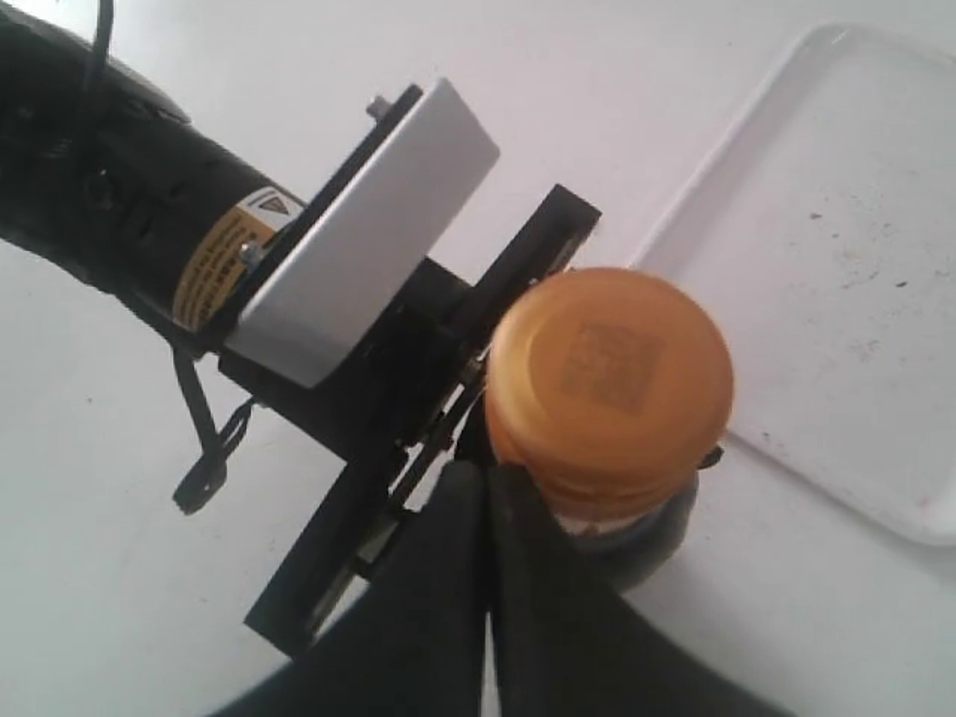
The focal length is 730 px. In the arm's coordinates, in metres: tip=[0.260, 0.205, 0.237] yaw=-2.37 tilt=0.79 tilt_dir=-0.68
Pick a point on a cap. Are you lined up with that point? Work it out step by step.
Cap: at (608, 381)
Going straight down, the gripper lands at: (524, 611)
Gap right in the image: about 0.022 m
Gap up in the image: about 0.020 m
Image right, in the arm's axes = (cos(yaw), sin(yaw)) = (cos(-2.37), sin(-2.37)) = (-0.717, -0.697)
Image up, in the arm's axes = (-sin(yaw), cos(yaw)) = (0.697, -0.717)
Move = gap right * image right + gap up * image up = 0.022 * (-0.717, -0.697) + 0.020 * (0.697, -0.717) = (-0.002, -0.030) m
New position = tip + move = (0.260, 0.205) + (-0.002, -0.030) = (0.258, 0.175) m
Distance to move = sqrt((-0.002)^2 + (-0.030)^2) = 0.030 m
Lined up (within 0.02 m)? 0.030 >= 0.02, so no
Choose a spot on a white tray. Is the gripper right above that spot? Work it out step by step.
White tray: at (838, 254)
Going straight down, the gripper lands at: (524, 611)
Gap right in the image: about 0.170 m
Gap up in the image: about 0.179 m
Image right, in the arm's axes = (cos(yaw), sin(yaw)) = (cos(-2.37), sin(-2.37)) = (-0.717, -0.697)
Image up, in the arm's axes = (-sin(yaw), cos(yaw)) = (0.697, -0.717)
Move = gap right * image right + gap up * image up = 0.170 * (-0.717, -0.697) + 0.179 * (0.697, -0.717) = (0.003, -0.247) m
New position = tip + move = (0.260, 0.205) + (0.003, -0.247) = (0.263, -0.042) m
Distance to move = sqrt(0.003^2 + (-0.247)^2) = 0.247 m
Lined up (within 0.02 m)? 0.247 >= 0.02, so no
